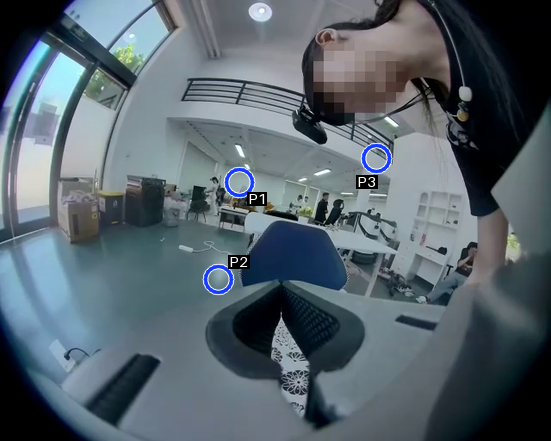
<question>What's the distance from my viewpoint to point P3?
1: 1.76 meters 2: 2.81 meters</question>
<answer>2</answer>
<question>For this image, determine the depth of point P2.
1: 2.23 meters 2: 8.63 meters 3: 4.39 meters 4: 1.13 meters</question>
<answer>4</answer>
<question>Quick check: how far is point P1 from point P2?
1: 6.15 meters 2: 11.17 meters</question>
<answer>1</answer>
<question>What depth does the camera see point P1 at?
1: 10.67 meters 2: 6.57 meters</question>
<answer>2</answer>
